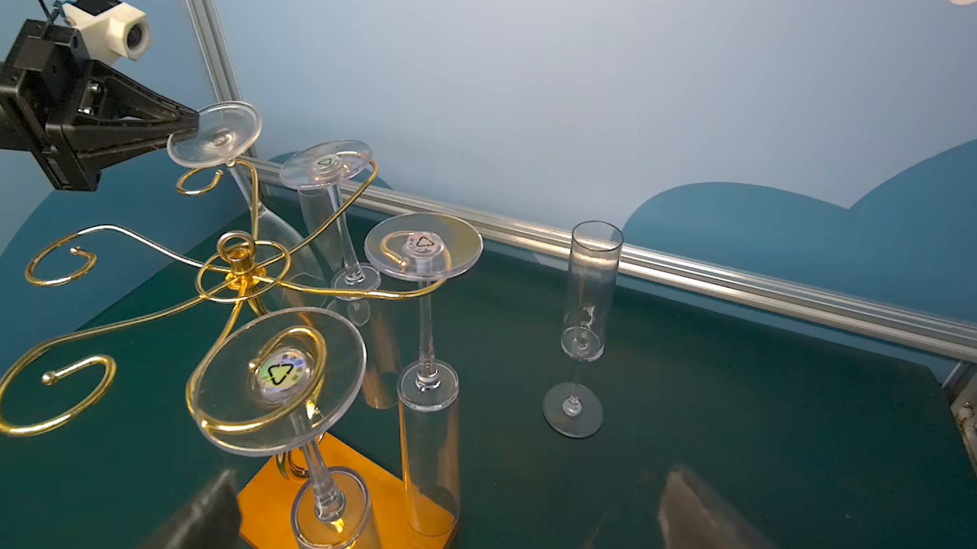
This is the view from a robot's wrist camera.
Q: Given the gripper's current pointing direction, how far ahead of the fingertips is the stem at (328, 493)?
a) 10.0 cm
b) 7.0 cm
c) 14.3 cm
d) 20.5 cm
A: a
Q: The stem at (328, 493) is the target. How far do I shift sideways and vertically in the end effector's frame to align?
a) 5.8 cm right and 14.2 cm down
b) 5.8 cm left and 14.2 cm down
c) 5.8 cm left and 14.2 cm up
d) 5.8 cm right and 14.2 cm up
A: b
